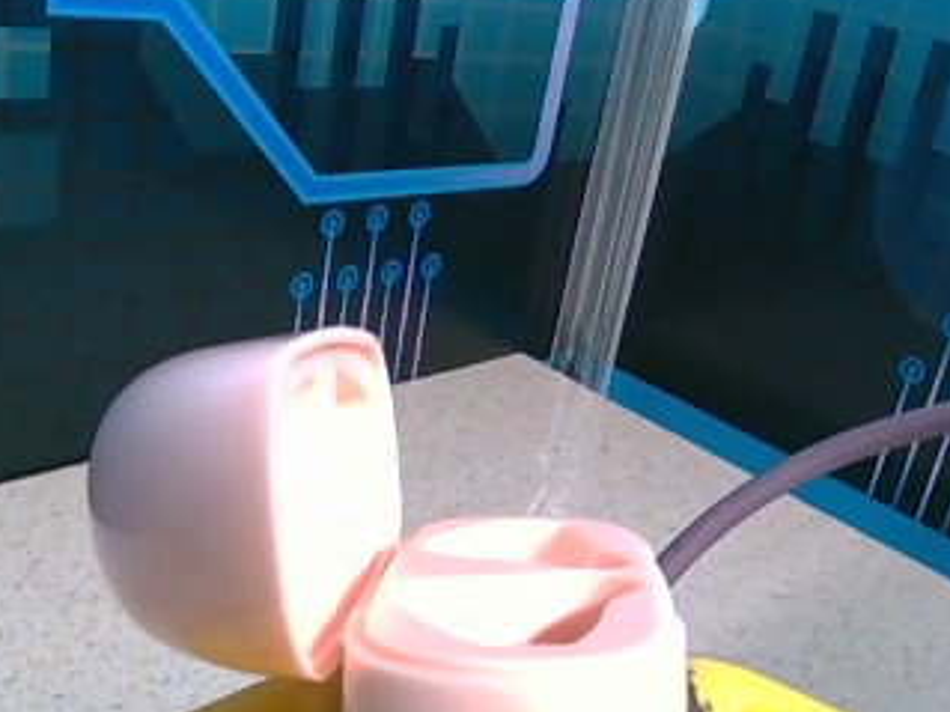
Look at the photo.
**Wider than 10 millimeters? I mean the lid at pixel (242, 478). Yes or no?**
yes

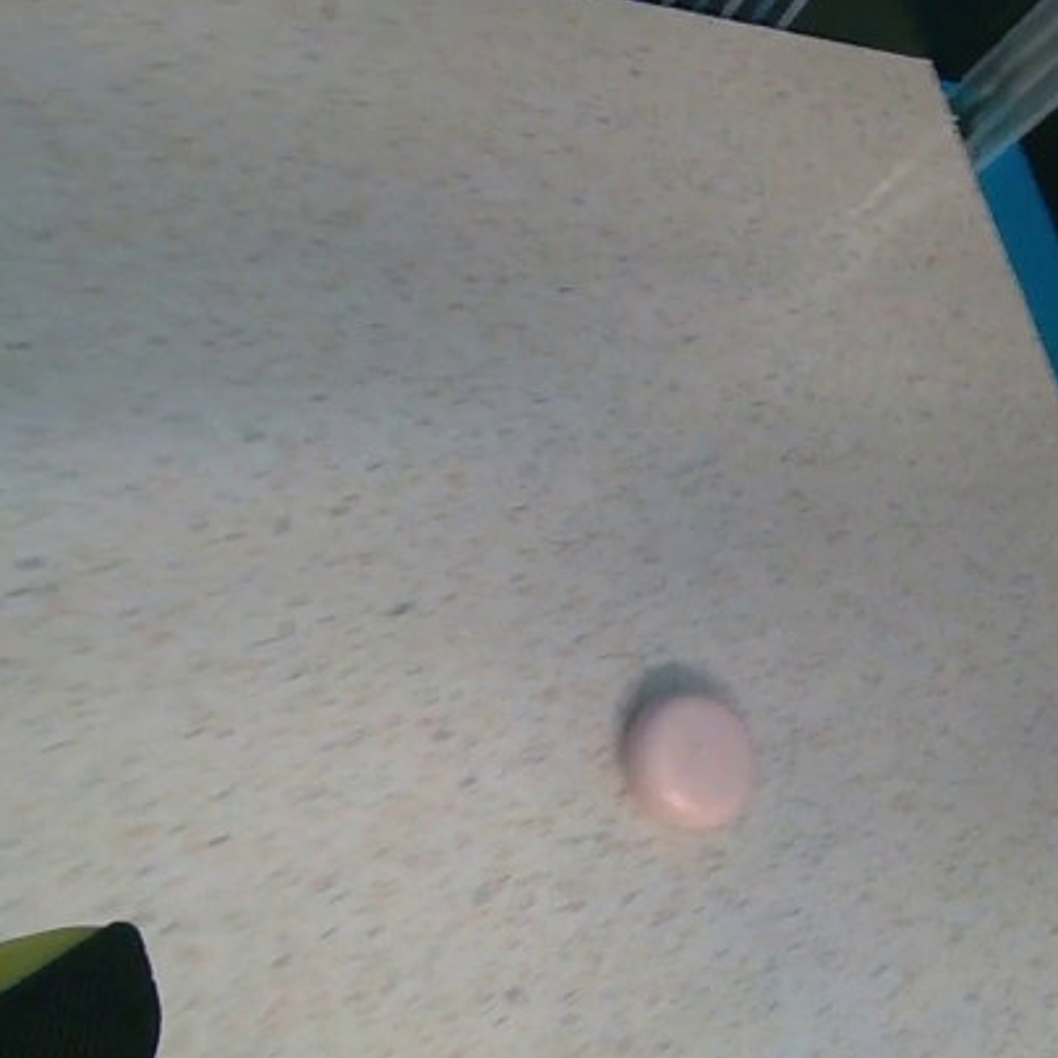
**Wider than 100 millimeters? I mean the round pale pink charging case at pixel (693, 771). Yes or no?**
no

